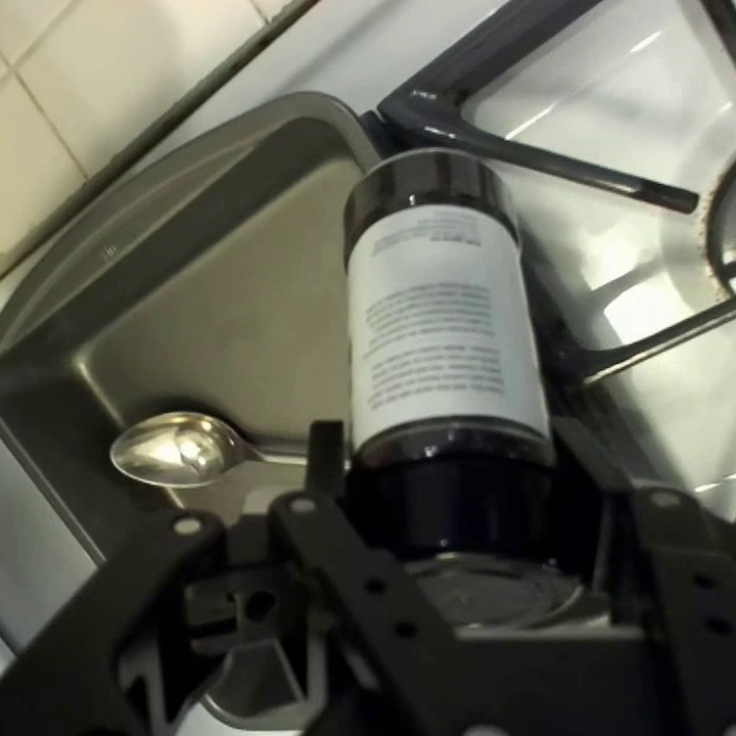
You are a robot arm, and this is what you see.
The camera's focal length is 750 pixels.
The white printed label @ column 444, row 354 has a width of 0.040 m.
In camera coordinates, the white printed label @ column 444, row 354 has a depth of 0.150 m.
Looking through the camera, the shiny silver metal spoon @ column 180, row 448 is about 0.345 m away.
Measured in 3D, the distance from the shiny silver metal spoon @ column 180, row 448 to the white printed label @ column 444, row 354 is 0.217 m.
